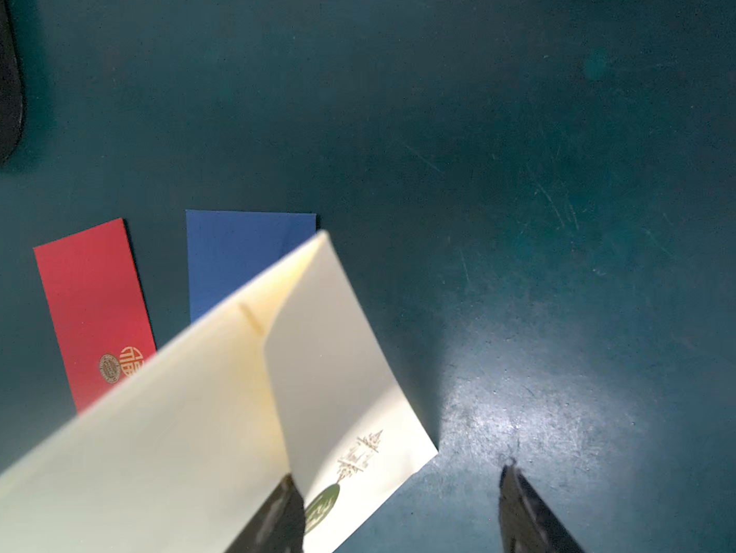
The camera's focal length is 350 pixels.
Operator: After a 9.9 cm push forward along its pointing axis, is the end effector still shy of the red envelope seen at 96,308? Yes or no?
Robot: yes
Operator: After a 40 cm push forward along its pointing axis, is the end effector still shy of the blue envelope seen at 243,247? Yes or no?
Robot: no
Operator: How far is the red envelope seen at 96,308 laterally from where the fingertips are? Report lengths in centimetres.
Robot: It's 26.5 cm to the left.
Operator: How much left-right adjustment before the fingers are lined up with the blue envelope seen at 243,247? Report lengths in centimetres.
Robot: Looks like 11.4 cm to the left.
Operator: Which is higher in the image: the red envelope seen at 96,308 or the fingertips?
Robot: The red envelope seen at 96,308 is higher in the image.
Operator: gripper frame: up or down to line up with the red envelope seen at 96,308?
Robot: It's down in the gripper's frame.
